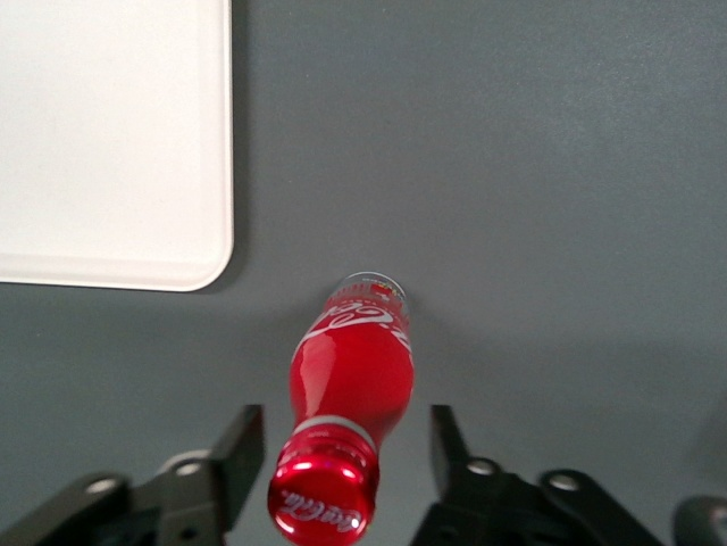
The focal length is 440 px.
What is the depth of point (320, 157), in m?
0.28
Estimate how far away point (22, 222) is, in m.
0.29
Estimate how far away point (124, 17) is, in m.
0.26
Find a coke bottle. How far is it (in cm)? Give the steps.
Position in the image: (352, 369)
Edges: (291, 401), (397, 420)
Apparent size = √((397 - 291)² + (420 - 401)²) = 108 px
Real size ≈ 4.0 cm
Distance = focal length × real size / apparent size = 440 × 4.0 / 108 = 16.3 cm
